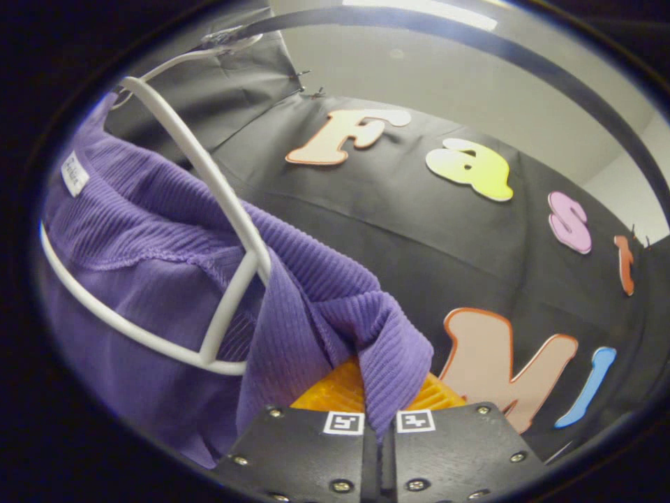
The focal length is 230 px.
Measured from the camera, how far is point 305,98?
74.3cm

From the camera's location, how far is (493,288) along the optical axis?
0.991ft

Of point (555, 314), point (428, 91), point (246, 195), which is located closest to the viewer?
point (555, 314)

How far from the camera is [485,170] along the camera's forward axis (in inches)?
17.74

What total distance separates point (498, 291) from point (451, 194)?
0.822ft

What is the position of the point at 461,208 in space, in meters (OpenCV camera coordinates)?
(0.253, -0.102, 0.393)

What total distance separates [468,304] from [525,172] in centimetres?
56.5

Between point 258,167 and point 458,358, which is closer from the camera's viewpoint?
point 458,358

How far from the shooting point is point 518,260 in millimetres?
322

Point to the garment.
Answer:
[159,251]

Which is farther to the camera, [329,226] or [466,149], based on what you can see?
[466,149]

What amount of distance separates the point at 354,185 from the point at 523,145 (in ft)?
3.069

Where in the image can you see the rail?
[557, 77]

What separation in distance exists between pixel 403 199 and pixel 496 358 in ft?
1.206

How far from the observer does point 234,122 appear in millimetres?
535

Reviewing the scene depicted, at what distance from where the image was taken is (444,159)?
1.570ft

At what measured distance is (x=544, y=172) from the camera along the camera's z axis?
0.474 m

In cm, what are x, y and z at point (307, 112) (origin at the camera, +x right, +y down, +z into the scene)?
(-12.7, -56.0, 65.7)

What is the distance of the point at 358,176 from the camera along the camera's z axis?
18.02 inches

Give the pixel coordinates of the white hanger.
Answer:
(232, 206)
